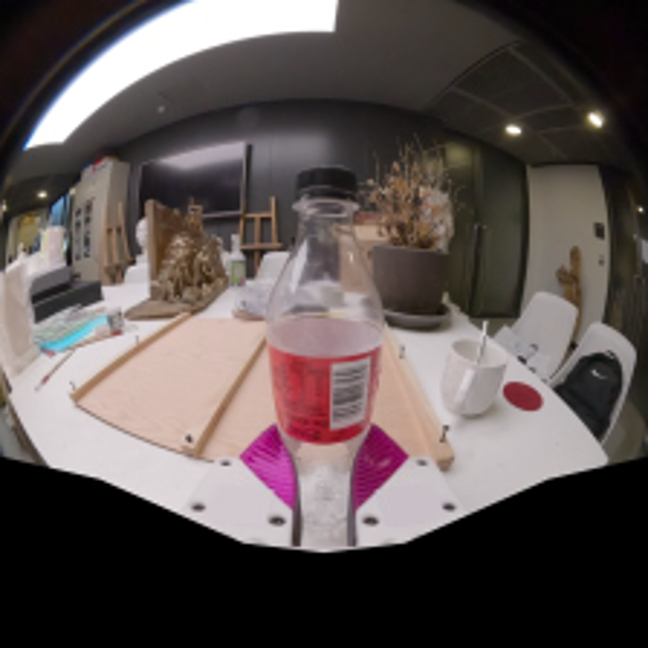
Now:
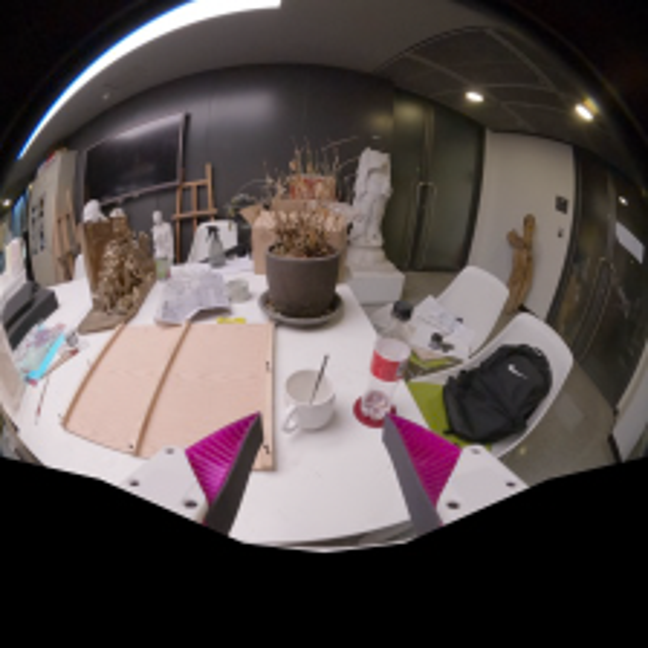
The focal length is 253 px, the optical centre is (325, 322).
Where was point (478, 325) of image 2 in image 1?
[553, 349]
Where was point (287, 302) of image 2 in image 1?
[401, 299]
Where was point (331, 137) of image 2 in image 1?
hidden
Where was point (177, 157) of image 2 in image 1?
[240, 187]
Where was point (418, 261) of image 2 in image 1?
[476, 308]
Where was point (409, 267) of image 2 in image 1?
[467, 313]
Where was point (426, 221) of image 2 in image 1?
[482, 265]
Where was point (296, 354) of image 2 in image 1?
[419, 350]
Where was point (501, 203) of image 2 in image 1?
[548, 241]
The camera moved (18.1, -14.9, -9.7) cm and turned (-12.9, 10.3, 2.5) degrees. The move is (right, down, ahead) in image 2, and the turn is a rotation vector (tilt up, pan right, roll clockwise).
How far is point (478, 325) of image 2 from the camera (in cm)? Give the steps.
In image 1: (553, 349)
Lens distortion: too large to triangulate
Depth by eye ~ 118.3 cm
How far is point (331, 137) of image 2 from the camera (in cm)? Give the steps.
In image 1: hidden, so can't triangulate
Depth by eye ~ 222.5 cm
